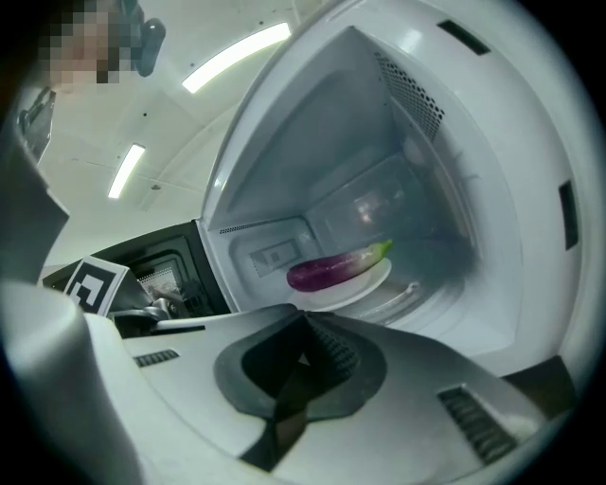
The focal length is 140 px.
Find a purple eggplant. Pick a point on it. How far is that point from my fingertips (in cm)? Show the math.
Where the fingertips would meet: at (295, 308), depth: about 10.7 cm
Purple eggplant: at (314, 275), depth: about 19.1 cm
Forward = object depth - fingertip depth = 19.1 - 10.7 = 8.4 cm
Right of the fingertips: about 2.1 cm
Down from the fingertips: about -0.7 cm
Straight-line distance = sqrt(forward^2 + right^2 + down^2) = sqrt(8.4^2 + 2.1^2 + (-0.7)^2) = 8.7 cm
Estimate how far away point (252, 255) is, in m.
0.280
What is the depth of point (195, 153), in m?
2.206
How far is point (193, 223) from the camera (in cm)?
20.6
